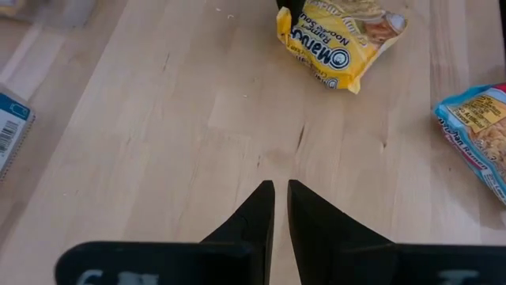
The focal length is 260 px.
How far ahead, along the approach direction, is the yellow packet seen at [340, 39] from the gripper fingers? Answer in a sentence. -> Depth-wise, along the approach, the yellow packet seen at [340, 39] lies in front of the fingers by 7.7 inches.
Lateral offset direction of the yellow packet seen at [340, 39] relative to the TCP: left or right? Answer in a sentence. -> Compared with the jaws, the yellow packet seen at [340, 39] is off to the right.
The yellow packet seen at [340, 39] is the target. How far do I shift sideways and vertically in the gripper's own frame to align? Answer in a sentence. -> The alignment correction needed for the yellow packet seen at [340, 39] in the end effector's frame is 3.1 inches right and 2.7 inches up.
